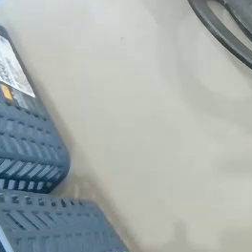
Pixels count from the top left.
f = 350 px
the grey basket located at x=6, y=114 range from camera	9.4 inches
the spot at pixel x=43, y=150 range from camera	10.2 inches
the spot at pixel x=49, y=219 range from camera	7.8 inches
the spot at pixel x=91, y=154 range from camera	11.3 inches
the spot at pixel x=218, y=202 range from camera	9.3 inches
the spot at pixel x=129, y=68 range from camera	11.3 inches
